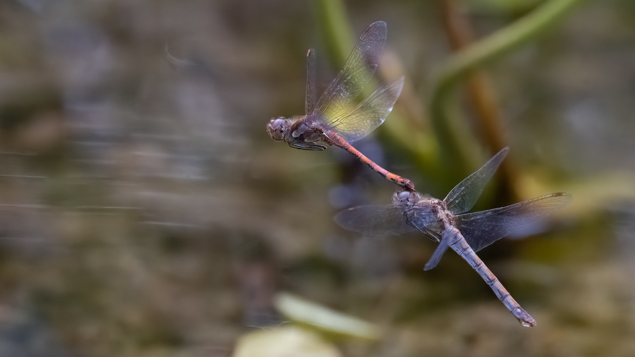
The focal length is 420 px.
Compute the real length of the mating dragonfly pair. I'd say 7.3 cm.
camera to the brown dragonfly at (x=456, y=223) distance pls Roughly 9.3 cm from the viewpoint.
